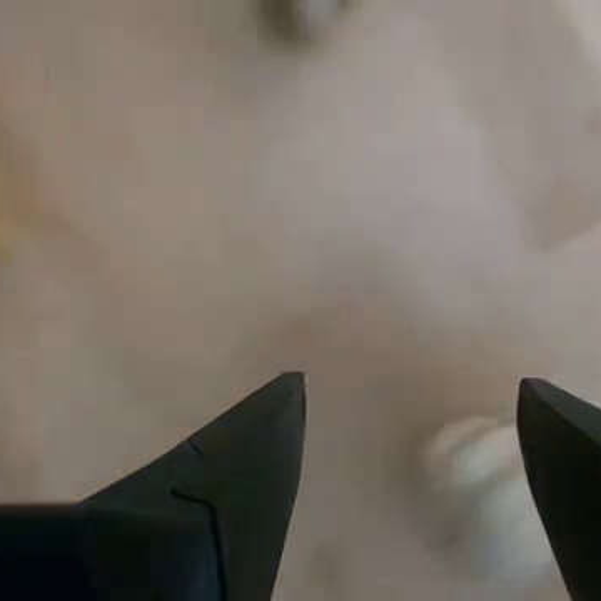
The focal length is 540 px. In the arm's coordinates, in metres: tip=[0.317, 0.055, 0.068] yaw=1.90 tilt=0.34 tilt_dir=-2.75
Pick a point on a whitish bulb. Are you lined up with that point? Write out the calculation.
Whitish bulb: pixel (478, 481)
Spot straight below the gripper: (401, 351)
Gap right in the picture: about 0.026 m
Gap up in the picture: about -0.044 m
Picture right, in the arm's axes = (cos(yaw), sin(yaw)) = (cos(1.90), sin(1.90)) = (-0.323, 0.946)
Picture up, in the arm's axes = (-sin(yaw), cos(yaw)) = (-0.946, -0.323)
Move = gap right * picture right + gap up * picture up = 0.026 * (-0.323, 0.946) + (-0.044) * (-0.946, -0.323) = (0.033, 0.039) m
New position = tip + move = (0.317, 0.055) + (0.033, 0.039) = (0.350, 0.094) m
Length of the move = sqrt(0.033^2 + 0.039^2) = 0.051 m
Lined up (within 0.02 m)? 0.051 >= 0.02, so no
